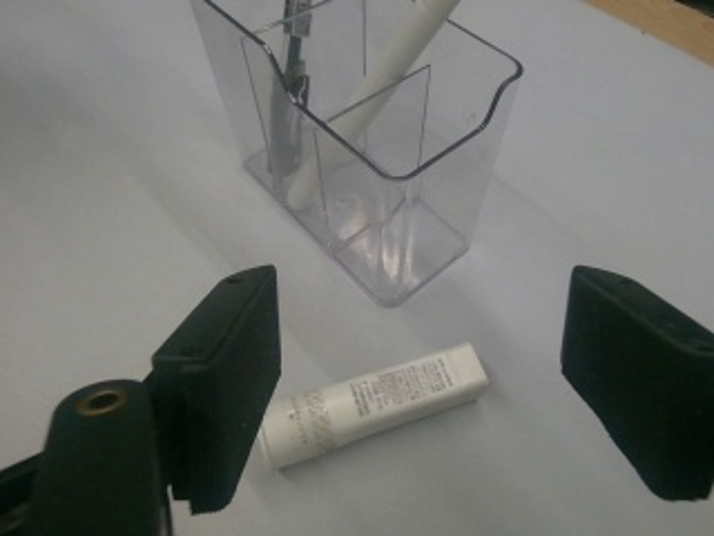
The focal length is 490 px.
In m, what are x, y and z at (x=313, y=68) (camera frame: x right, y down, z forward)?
(-0.019, -0.088, 0.213)

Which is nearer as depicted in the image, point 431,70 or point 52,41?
point 431,70

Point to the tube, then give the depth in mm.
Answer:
(375, 403), 179 mm

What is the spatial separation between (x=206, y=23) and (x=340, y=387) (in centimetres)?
15.5

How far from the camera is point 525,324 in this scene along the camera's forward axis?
0.221 meters

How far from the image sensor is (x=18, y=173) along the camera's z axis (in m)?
0.275

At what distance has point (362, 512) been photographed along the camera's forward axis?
179mm

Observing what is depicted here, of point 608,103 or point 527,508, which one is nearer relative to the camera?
point 527,508

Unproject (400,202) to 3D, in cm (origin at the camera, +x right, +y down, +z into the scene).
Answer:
(1.5, -2.2, 16.1)

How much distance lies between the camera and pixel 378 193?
0.535 ft

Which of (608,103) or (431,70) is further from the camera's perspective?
(608,103)

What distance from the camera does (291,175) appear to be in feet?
0.723

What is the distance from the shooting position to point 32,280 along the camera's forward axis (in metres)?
0.236

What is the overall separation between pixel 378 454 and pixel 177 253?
138mm

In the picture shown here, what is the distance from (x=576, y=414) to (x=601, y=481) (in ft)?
0.086

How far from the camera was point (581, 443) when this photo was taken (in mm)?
192

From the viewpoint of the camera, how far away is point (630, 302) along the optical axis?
0.075 m

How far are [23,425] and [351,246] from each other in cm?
15.2
